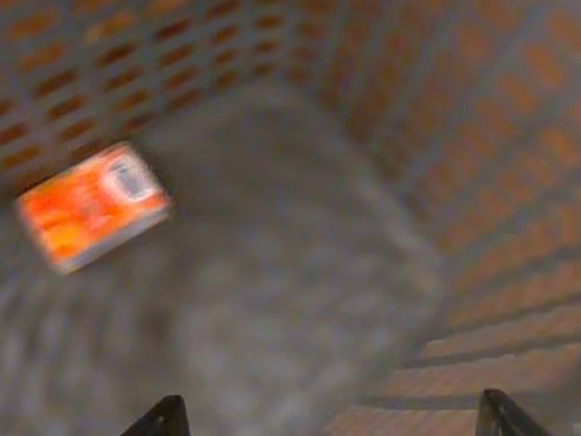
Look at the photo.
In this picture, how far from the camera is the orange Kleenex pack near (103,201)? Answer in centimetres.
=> 38.1 cm
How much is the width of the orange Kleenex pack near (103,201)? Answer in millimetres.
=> 80 mm
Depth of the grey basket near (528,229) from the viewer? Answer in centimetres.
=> 33.6 cm
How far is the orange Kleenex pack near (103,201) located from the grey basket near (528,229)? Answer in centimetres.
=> 25.9 cm
